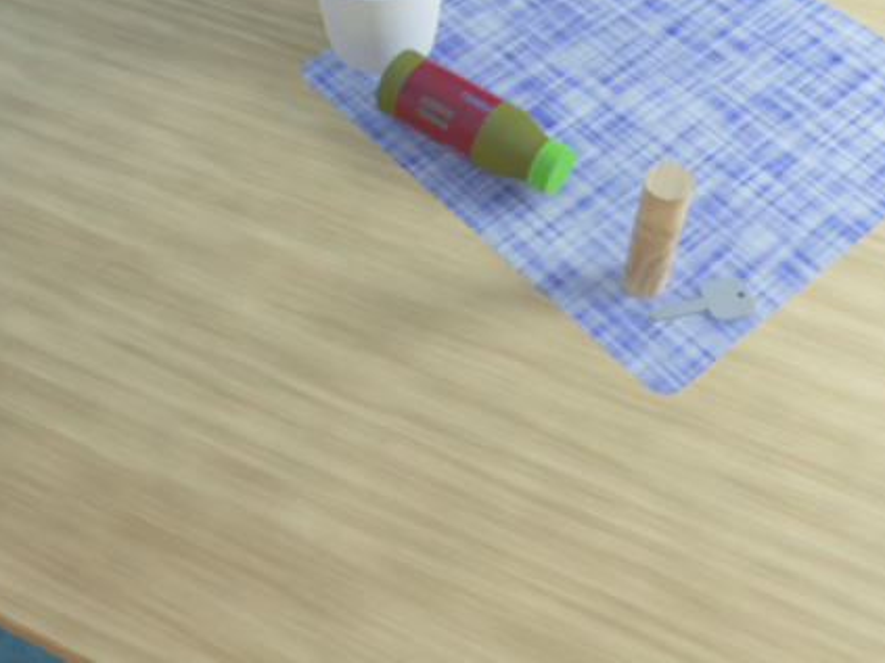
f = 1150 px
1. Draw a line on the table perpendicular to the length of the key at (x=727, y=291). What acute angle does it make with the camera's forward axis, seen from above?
14°
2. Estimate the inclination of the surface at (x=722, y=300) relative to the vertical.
90°
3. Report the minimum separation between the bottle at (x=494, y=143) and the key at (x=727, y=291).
9.1 centimetres
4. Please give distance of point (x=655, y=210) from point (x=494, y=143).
12.0 centimetres
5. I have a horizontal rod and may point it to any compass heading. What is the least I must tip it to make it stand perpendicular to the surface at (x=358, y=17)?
2°
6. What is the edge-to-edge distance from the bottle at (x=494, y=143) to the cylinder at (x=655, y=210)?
6.0 centimetres
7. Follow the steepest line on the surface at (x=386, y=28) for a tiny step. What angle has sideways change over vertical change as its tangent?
3°
